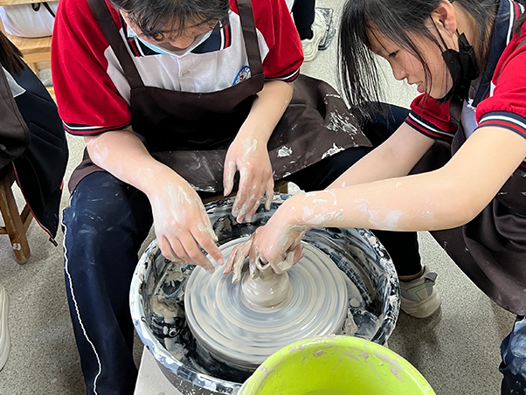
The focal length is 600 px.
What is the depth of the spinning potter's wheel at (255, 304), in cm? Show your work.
Endpoints: (188, 326), (348, 293)
True size: about 30.9 cm
Apparent size = sqrt((348 - 188)^2 + (326 - 293)^2) = 163 px
Distance from the camera = focal length * true size / apparent size = 600 * 30.9 / 163 = 113.7 cm
